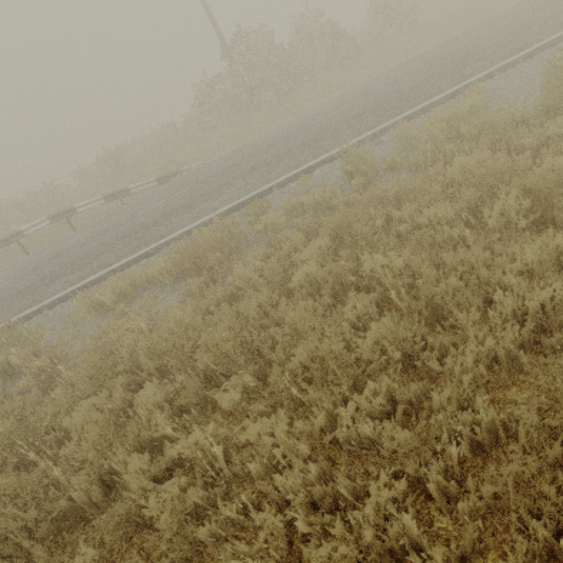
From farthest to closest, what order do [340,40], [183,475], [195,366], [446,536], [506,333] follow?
[340,40]
[195,366]
[183,475]
[506,333]
[446,536]

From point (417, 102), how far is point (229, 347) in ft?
28.1

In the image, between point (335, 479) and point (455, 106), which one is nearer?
point (335, 479)

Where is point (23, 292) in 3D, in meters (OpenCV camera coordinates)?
(-6.48, 0.32, 12.68)

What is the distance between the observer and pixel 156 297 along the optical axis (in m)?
8.48

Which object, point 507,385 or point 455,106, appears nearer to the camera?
point 507,385

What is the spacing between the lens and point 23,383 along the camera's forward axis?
25.0 feet

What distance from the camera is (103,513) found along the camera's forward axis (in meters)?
4.69

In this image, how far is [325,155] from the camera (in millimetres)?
10836

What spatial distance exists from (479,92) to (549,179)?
5221mm

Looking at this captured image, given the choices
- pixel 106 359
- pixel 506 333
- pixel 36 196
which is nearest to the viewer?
pixel 506 333

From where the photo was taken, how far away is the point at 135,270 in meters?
10.4

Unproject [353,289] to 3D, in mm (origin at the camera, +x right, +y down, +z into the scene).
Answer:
(897, 101, 5467)

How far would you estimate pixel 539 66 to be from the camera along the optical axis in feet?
31.3

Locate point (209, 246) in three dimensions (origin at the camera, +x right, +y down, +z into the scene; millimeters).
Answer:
(-1220, -602, 8379)

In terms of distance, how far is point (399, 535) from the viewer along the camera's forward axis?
272 cm

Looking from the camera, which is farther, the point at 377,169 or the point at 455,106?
the point at 377,169

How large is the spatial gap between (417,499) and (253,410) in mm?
1949

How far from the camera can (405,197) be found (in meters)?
6.87

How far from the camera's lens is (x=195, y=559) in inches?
143

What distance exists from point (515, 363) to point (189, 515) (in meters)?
3.04

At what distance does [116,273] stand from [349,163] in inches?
231
